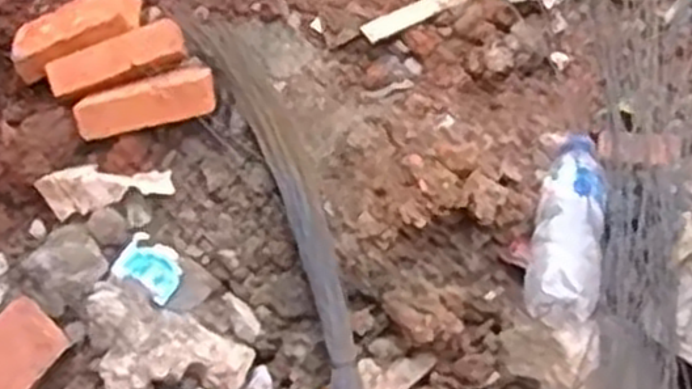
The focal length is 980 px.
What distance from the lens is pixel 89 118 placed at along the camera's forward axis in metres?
1.13

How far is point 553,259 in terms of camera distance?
0.95 metres

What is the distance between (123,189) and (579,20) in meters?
0.59

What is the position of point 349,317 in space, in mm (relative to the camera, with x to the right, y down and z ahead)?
(3, 123, 985)

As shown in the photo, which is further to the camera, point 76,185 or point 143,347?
point 76,185

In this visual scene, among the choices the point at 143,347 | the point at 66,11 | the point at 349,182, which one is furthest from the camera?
the point at 66,11

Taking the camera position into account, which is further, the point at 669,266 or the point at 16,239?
the point at 16,239

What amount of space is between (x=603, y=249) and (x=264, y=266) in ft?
1.16

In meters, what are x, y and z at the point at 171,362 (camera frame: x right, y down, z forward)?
(-0.168, 0.161, 0.941)

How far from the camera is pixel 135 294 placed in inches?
39.40

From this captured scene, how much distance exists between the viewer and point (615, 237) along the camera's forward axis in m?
1.01

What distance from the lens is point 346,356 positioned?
0.96 metres

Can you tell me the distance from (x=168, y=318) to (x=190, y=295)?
0.06 meters

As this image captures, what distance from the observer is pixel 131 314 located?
38.18 inches

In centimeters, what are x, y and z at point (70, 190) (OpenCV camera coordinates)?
(-31.7, -0.4, 111.4)

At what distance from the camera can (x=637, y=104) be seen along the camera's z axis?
3.715 ft

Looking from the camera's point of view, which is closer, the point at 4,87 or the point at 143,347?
the point at 143,347

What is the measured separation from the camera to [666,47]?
117.4 cm

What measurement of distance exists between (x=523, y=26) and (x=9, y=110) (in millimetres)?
664

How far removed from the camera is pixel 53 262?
1.10 meters

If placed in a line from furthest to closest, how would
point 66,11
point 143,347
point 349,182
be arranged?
1. point 66,11
2. point 349,182
3. point 143,347

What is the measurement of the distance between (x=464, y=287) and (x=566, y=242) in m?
0.12

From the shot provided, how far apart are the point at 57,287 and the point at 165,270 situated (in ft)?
0.44
